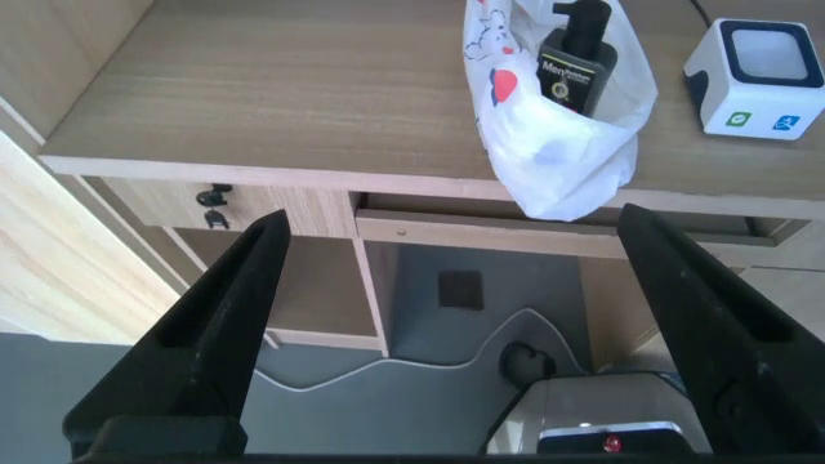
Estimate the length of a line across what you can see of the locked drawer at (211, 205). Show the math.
Actual span ~ 28.6 cm
Edge pixels: (123, 200), (353, 215)
Apparent span = sqrt((353 - 123)**2 + (215 - 200)**2) = 230 px
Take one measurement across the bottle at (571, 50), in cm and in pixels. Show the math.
Actual span ~ 6.3 cm
Edge pixels: (543, 42), (614, 64)
Apparent span = sqrt((614 - 543)**2 + (64 - 42)**2) = 74 px
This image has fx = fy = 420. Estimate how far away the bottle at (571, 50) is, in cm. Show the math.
Distance = focal length * actual span / apparent span = 420 * 6.3 / 74 = 35.8 cm
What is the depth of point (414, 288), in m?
1.12
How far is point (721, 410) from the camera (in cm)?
8.7
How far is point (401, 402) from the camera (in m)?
0.97
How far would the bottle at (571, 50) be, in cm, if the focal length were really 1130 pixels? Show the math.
Distance = focal length * actual span / apparent span = 1130 * 6.3 / 74 = 96.2 cm
